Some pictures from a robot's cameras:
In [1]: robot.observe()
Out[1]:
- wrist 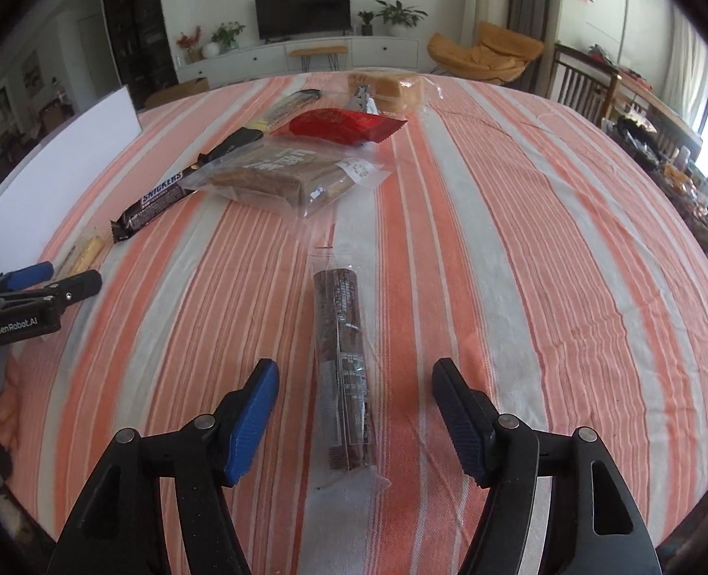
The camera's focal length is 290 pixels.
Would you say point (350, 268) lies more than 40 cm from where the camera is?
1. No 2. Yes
1
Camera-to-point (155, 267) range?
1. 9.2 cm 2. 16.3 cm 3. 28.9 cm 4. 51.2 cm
2
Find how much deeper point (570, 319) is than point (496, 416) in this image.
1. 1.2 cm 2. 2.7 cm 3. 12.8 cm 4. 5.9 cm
4
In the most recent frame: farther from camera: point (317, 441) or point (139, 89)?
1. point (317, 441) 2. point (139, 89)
2
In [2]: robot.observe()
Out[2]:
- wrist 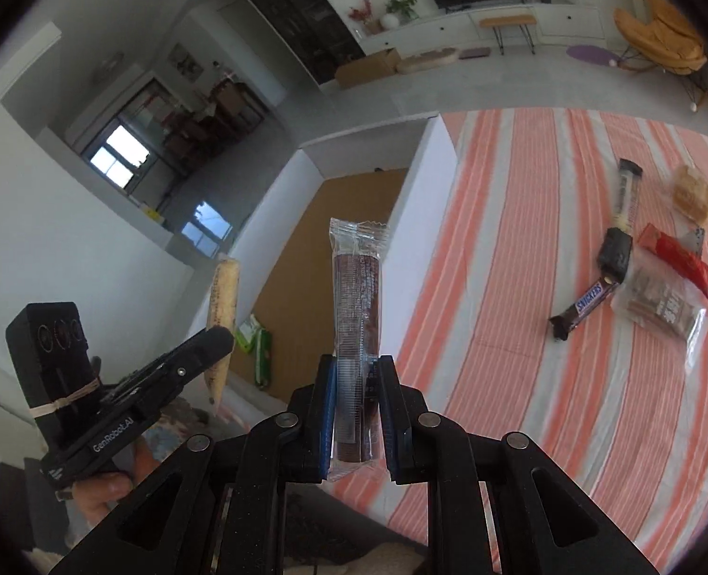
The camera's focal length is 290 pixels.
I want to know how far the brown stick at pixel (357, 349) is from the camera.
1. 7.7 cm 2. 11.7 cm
2
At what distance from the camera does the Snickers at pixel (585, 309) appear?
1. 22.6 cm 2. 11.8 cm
1
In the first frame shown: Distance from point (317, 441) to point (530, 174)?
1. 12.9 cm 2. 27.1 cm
2
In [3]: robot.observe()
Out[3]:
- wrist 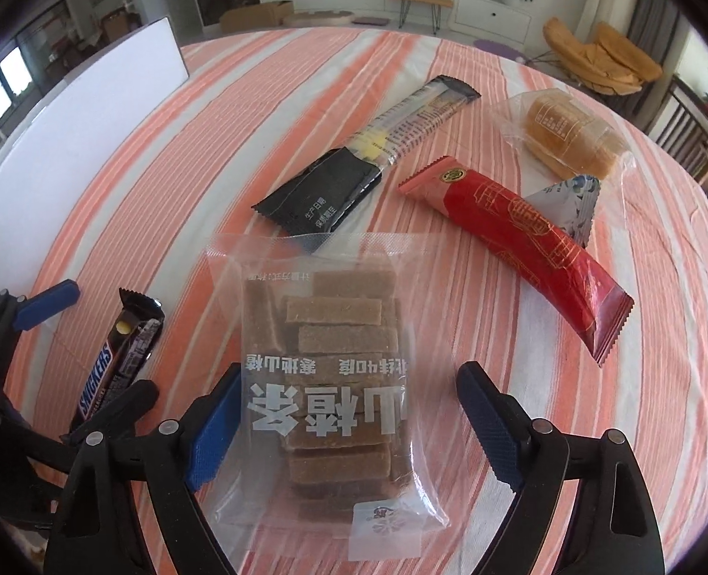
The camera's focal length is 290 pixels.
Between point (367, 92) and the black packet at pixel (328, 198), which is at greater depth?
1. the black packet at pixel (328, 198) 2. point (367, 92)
2
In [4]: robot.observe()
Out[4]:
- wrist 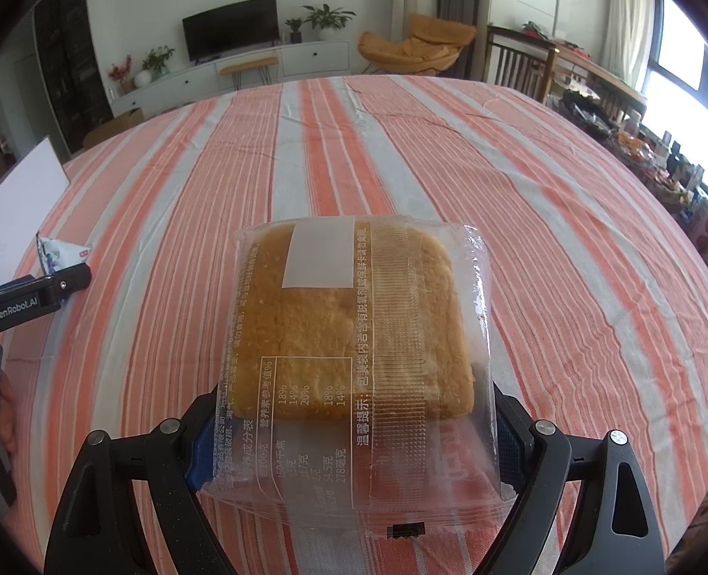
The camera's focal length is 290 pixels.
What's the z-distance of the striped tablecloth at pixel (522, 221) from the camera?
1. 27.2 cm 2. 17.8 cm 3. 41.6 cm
2
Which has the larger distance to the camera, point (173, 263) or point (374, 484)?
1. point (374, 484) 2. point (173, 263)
2
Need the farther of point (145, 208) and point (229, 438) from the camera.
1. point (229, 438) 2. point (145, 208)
2
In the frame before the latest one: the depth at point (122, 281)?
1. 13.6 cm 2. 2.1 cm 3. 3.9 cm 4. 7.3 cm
1
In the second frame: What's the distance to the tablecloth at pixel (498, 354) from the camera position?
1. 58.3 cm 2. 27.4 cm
2
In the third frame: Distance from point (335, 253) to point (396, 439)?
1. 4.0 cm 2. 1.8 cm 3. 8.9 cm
3
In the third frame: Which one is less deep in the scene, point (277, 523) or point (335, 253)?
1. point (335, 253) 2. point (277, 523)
2
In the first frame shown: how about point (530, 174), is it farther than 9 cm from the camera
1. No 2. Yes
2
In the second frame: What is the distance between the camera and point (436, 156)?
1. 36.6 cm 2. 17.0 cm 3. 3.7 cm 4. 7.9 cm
1
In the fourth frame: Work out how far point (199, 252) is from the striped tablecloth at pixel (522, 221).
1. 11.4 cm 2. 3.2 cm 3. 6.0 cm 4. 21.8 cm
4
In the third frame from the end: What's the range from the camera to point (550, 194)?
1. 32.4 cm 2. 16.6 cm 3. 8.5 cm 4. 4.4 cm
1
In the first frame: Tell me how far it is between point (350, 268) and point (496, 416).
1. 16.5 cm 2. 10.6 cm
2
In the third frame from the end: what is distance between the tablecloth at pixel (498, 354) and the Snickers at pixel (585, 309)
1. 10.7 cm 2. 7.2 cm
1
